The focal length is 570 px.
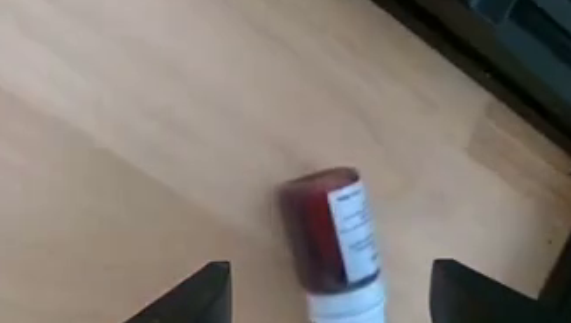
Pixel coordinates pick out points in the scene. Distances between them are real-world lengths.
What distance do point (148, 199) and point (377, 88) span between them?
58 millimetres

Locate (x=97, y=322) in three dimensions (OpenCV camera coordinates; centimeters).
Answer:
(-4.0, 3.4, 11.7)

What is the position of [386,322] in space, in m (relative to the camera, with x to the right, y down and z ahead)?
(0.024, 0.038, 0.133)

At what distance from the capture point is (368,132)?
0.13 meters

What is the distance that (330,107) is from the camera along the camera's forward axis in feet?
0.42

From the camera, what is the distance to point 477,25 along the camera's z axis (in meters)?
0.12

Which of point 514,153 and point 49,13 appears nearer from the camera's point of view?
point 49,13

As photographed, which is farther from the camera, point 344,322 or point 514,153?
point 514,153

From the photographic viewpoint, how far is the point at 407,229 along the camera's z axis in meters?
0.13

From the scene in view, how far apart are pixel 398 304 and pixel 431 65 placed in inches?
2.26

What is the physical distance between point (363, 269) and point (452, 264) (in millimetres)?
21

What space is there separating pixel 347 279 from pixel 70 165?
62 mm

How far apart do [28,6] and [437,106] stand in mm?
93

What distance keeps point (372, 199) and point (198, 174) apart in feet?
0.13

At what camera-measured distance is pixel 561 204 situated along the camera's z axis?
5.75 inches

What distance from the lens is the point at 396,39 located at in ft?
0.44

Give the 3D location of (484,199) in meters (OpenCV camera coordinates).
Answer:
(0.049, 0.009, 0.140)

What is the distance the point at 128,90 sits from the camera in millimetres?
118

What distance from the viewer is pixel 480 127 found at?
140 mm

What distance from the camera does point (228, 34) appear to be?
0.406ft
